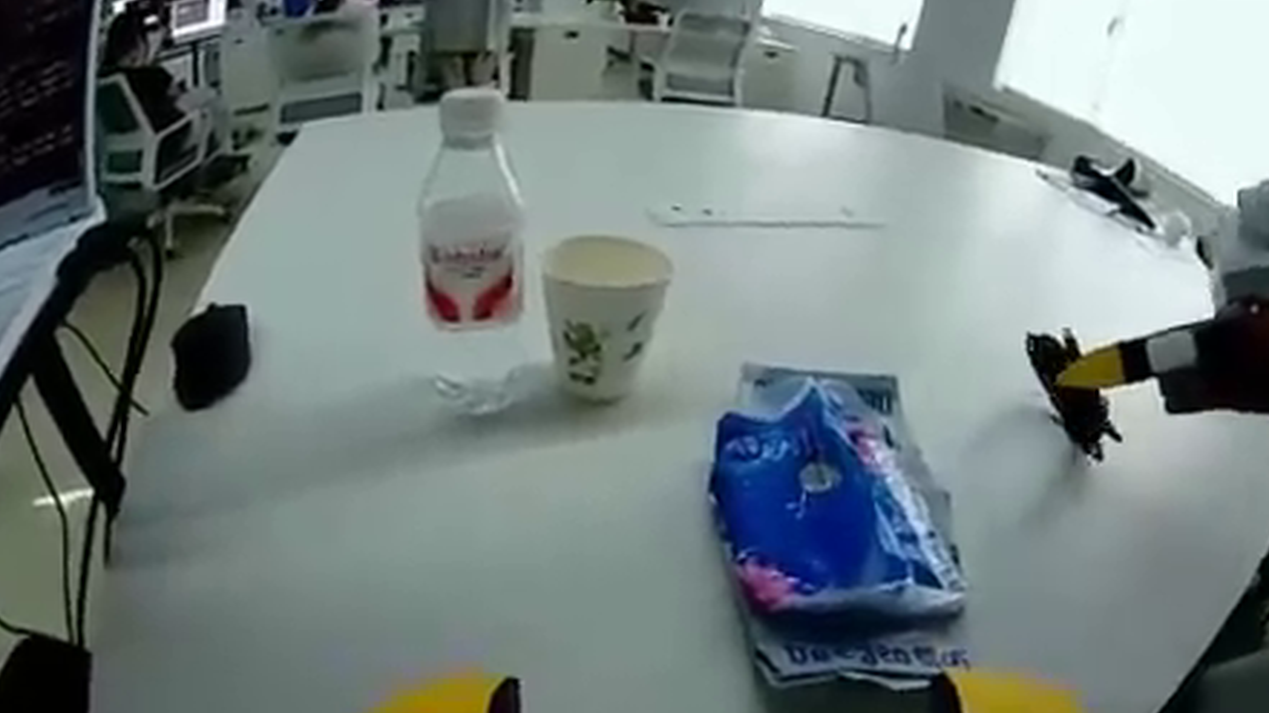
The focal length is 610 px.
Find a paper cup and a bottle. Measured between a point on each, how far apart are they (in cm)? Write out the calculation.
Paper cup: pixel (602, 297), depth ~ 30.3 cm
Bottle: pixel (467, 196), depth ~ 24.9 cm
Offset across the image ~ 6.9 cm
Depth offset = 30.3 - 24.9 = 5.4 cm
Distance = sqrt(offset across the image**2 + depth offset**2) = sqrt(6.9**2 + 5.4**2) = 8.8 cm
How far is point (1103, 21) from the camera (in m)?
1.949
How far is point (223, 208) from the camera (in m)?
1.918
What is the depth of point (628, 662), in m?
0.233
